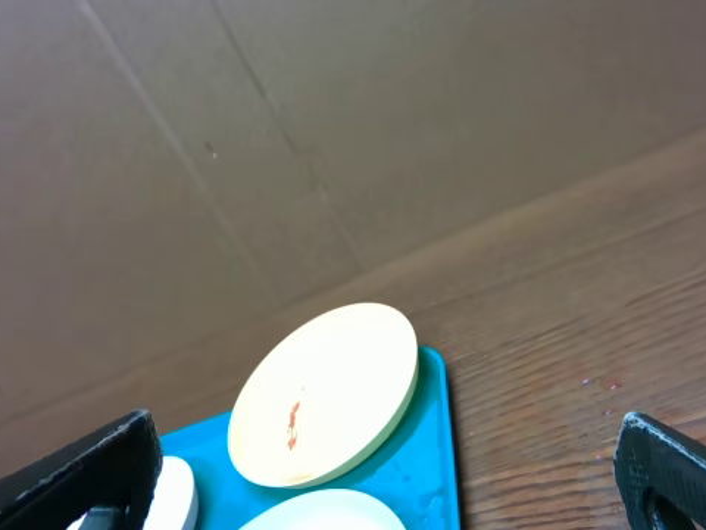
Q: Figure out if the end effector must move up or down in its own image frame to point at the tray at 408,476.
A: Down
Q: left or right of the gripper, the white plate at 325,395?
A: Left
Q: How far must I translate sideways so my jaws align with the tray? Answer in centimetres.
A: Right: 1.4 cm
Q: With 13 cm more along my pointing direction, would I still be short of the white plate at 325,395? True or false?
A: True
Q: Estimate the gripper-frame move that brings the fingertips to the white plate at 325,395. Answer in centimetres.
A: Left: 5.6 cm, down: 21.6 cm, forward: 27.0 cm
